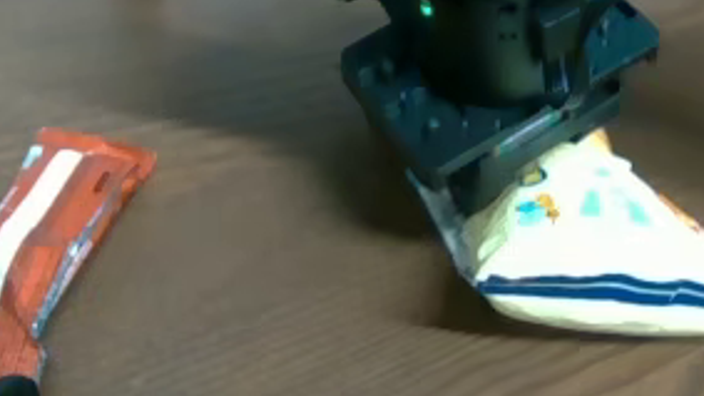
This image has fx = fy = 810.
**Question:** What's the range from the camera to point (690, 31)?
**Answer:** about 52.3cm

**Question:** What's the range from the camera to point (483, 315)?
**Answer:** about 33.7cm

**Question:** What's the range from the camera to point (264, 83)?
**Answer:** about 43.9cm

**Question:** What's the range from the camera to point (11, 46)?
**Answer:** about 44.3cm

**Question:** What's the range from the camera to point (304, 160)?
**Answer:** about 39.7cm

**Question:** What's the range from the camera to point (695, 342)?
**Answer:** about 33.6cm

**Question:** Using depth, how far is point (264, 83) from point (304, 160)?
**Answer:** about 6.5cm

